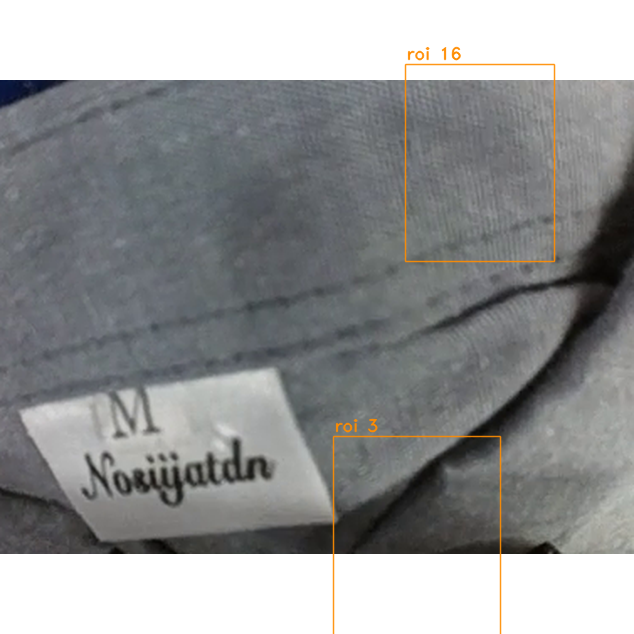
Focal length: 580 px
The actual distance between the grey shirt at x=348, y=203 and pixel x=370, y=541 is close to 0.041 m.
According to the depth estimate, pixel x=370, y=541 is 0.067 m from the camera.
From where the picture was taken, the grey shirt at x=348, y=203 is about 0.051 m away.
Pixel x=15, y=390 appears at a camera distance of 0.056 m.
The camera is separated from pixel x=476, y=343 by 0.056 m.
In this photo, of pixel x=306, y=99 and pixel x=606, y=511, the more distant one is pixel x=606, y=511.
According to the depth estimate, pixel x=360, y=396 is 0.057 m from the camera.
